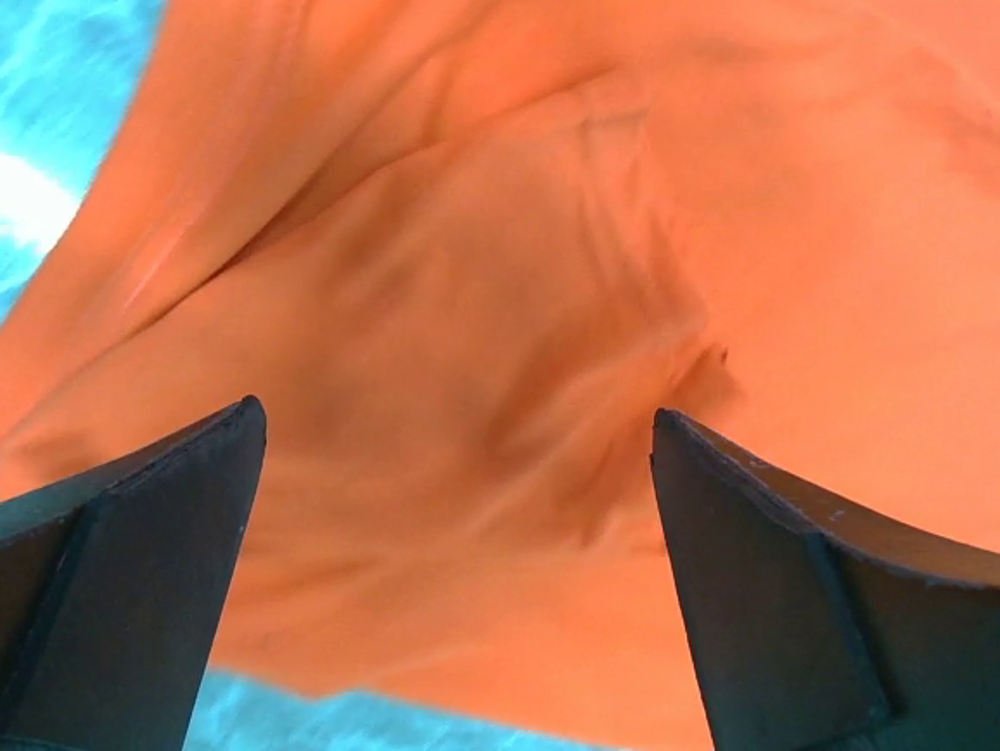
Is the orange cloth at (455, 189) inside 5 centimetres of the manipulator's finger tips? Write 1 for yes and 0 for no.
0
